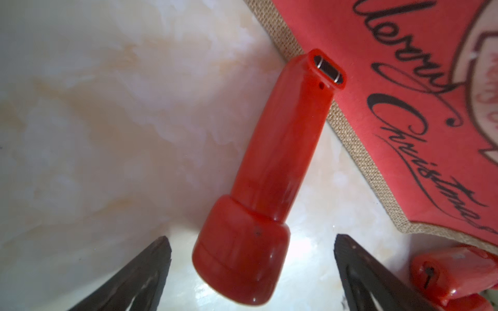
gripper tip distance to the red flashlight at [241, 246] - 2 centimetres
